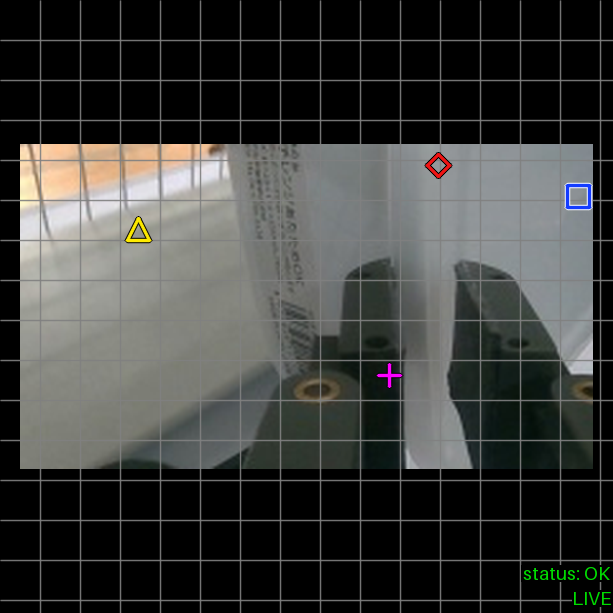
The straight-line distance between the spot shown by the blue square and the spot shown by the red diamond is eighty-six millimetres.
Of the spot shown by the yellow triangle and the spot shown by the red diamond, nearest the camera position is the spot shown by the red diamond.
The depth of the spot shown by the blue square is one hundred seventy-two millimetres.
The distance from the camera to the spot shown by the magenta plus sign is eighty-three millimetres.
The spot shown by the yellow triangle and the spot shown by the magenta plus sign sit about three hundred twenty-two millimetres from each other.
